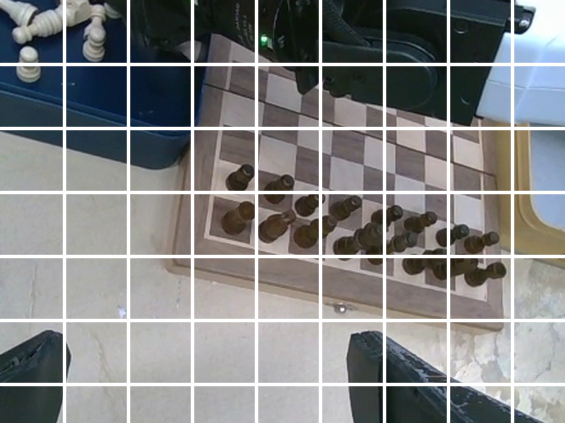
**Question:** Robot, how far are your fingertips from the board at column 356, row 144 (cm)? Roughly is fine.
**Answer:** around 34 cm

